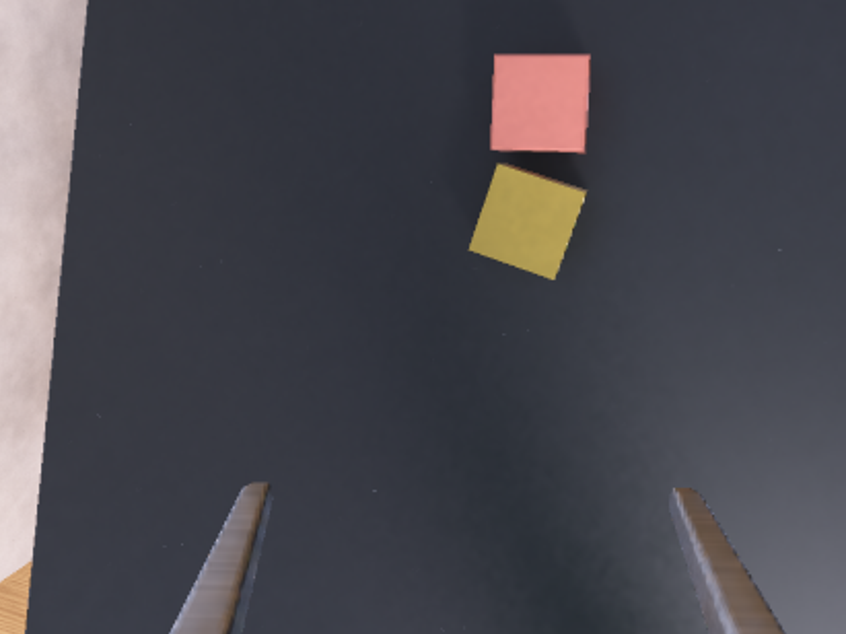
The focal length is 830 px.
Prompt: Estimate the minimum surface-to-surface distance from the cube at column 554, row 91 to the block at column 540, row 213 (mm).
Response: 6

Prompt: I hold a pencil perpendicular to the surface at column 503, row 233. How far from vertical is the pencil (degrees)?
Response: 0

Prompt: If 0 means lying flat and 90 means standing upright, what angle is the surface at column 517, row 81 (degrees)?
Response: 0

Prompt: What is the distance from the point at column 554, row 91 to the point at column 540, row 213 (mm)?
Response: 51

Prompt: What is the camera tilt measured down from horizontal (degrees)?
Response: 74

